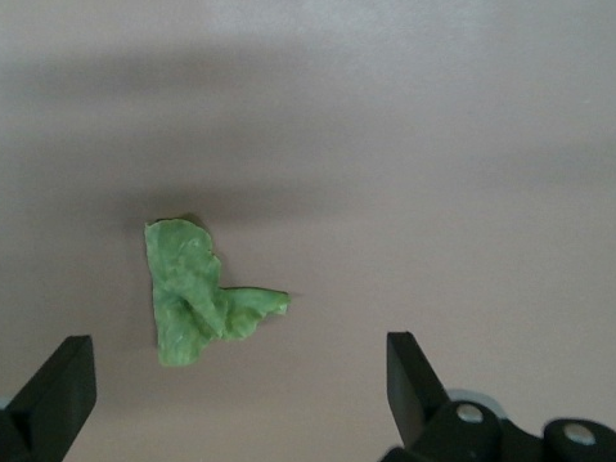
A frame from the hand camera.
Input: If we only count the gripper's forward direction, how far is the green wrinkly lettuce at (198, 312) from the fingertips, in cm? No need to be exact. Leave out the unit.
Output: 20
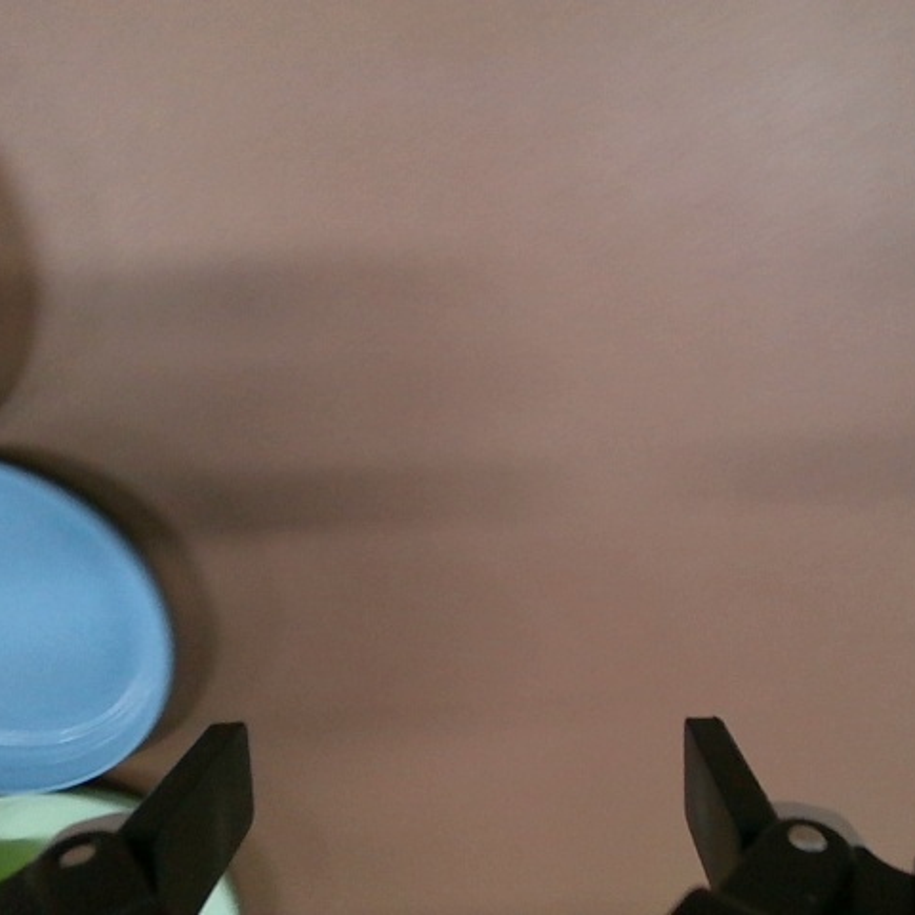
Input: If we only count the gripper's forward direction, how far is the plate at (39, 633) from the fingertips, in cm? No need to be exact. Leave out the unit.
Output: 23
